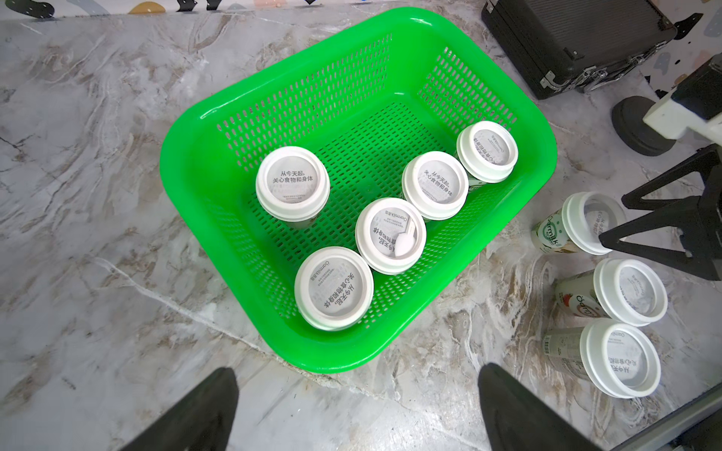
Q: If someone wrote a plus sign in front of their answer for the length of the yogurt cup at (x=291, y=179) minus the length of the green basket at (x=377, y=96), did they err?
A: yes
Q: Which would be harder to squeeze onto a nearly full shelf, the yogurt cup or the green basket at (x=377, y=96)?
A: the green basket
